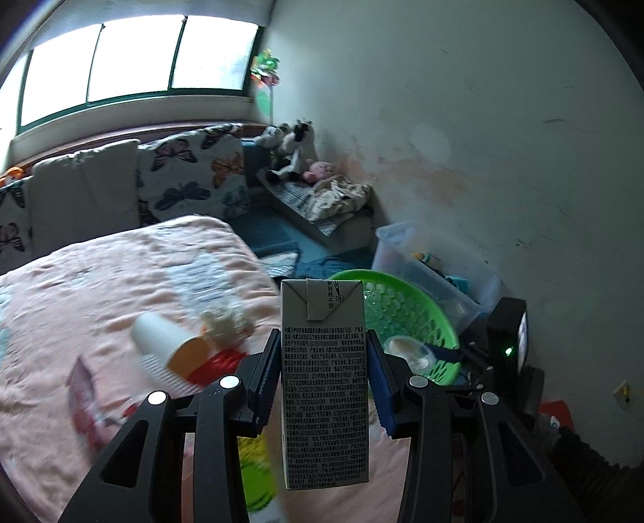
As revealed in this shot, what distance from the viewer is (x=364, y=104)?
3.215ft

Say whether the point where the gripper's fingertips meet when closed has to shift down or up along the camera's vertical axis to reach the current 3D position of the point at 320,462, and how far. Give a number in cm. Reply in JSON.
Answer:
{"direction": "down", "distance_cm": 5.2}

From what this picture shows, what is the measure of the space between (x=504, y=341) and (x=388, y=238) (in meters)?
0.719

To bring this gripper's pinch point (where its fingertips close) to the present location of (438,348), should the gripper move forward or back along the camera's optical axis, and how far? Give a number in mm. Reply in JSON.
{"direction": "forward", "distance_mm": 160}

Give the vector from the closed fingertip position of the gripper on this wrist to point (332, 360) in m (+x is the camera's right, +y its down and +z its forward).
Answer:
(0.005, 0.005, -0.020)

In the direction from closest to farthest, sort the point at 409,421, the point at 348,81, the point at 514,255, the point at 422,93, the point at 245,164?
the point at 409,421 → the point at 514,255 → the point at 422,93 → the point at 348,81 → the point at 245,164

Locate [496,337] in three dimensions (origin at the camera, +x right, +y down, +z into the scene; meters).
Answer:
(0.142, 0.052, 0.159)

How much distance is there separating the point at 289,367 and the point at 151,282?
35.0cm

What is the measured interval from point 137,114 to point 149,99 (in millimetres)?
134

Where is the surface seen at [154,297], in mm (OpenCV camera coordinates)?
(-253, 36, 315)

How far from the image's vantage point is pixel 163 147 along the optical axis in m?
0.824

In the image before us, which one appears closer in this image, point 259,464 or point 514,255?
point 259,464

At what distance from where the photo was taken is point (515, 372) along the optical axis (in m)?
0.147

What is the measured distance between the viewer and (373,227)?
115.7 cm

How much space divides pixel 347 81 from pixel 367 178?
1.827 feet

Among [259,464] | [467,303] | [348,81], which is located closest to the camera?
[259,464]

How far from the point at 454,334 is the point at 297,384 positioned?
15.73 inches

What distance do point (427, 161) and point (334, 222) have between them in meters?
0.476

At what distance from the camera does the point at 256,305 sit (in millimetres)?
356

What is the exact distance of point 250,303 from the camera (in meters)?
0.357

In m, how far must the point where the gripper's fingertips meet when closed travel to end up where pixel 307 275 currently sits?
0.791

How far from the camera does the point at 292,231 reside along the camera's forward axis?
120.0 centimetres

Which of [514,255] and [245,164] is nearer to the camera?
[514,255]

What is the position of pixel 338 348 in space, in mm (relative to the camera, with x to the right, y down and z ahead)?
(8, 35, 112)

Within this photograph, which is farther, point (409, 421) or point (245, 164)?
point (245, 164)

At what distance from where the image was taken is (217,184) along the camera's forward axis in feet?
3.484

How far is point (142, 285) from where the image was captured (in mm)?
325
